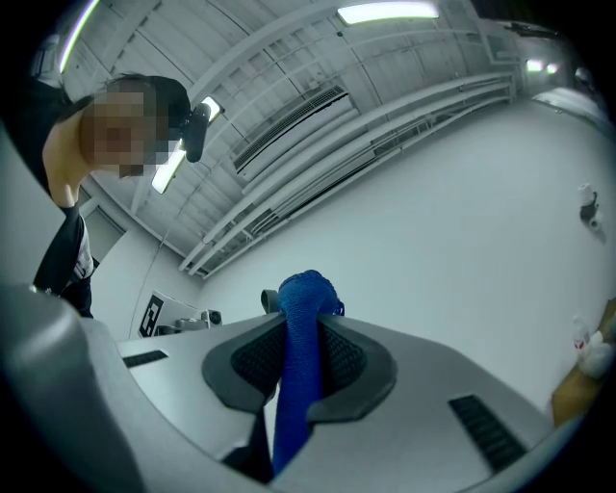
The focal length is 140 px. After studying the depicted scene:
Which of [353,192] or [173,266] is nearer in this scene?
[353,192]

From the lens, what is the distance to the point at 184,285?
6.416 ft

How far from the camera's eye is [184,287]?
1.939m

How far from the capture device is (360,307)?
27.04 inches

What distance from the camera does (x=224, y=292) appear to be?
1603mm

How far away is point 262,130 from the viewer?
126.0 centimetres

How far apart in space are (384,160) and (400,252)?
0.970 metres

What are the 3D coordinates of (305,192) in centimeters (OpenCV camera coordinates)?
(0.6, -53.3, 149.5)

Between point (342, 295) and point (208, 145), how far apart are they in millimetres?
1706

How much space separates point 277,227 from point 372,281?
1145 mm

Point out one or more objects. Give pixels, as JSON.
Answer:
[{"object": "blue cloth", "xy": [297, 376]}]

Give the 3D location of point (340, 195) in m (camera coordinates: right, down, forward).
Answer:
(0.348, -0.458, 1.378)

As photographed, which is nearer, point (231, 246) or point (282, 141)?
point (282, 141)

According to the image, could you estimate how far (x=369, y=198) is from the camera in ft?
3.678

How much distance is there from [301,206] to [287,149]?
0.598 m

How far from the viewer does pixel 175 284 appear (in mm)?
1827

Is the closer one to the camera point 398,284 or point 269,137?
point 398,284

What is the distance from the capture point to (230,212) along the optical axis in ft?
4.833
